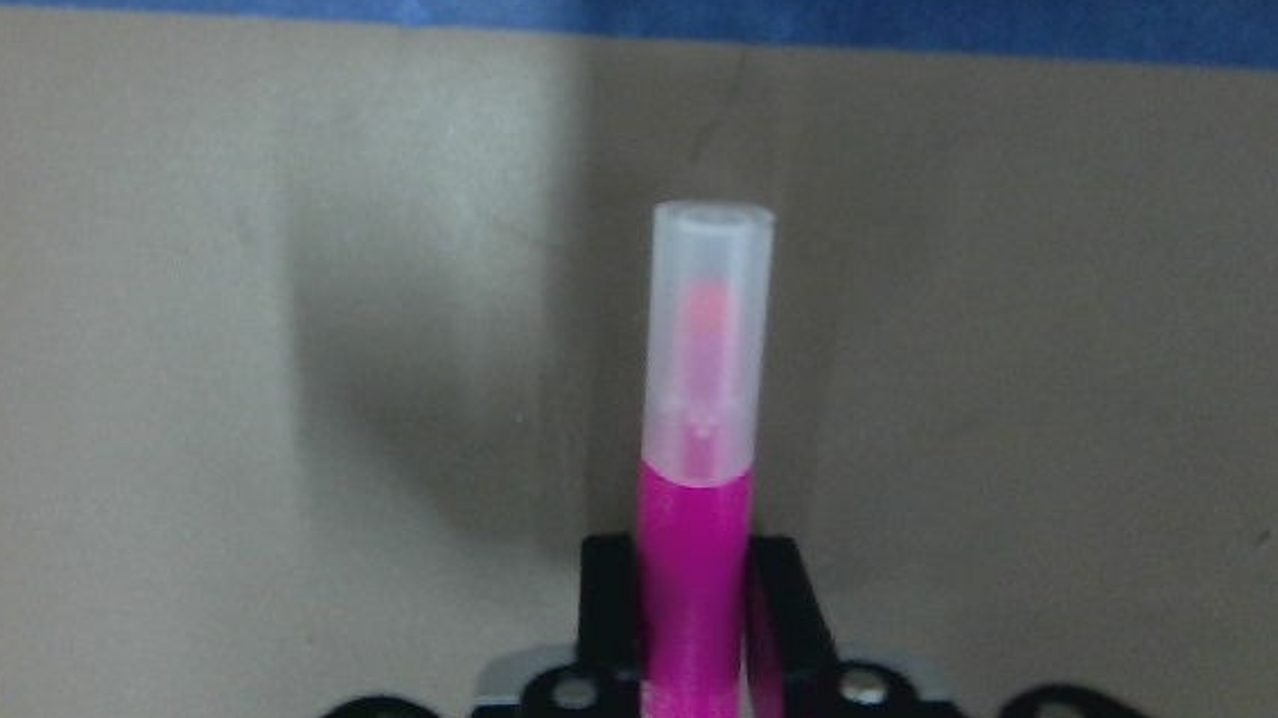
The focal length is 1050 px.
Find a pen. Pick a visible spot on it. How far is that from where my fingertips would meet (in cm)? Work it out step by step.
Where the fingertips would meet: pixel (687, 603), depth ≈ 16.0 cm
Pen: pixel (707, 244), depth ≈ 13.8 cm
Ahead = object depth - fingertip depth = 13.8 - 16.0 = -2.2 cm
Right of the fingertips ≈ 0.1 cm
Down from the fingertips ≈ -5.5 cm
Distance = √(ahead² + right² + down²) = √((-2.2)² + 0.1² + (-5.5)²) = 5.9 cm
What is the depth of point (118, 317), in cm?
15.1
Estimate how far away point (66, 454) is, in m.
0.156
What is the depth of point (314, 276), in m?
0.148
